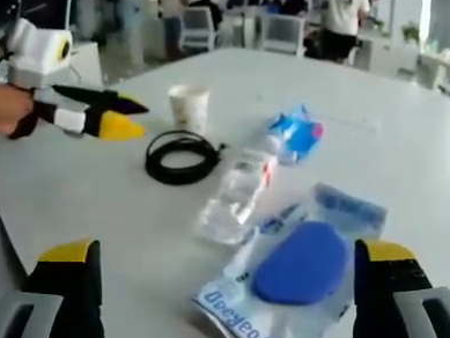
toward the paper cup, the camera-relative depth direction for the blue-and-white packet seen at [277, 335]: farther
Relative to the blue-and-white packet, the paper cup is on the left in the image.
The way the paper cup must go, vertically in the frame, to land at the blue-and-white packet is down.
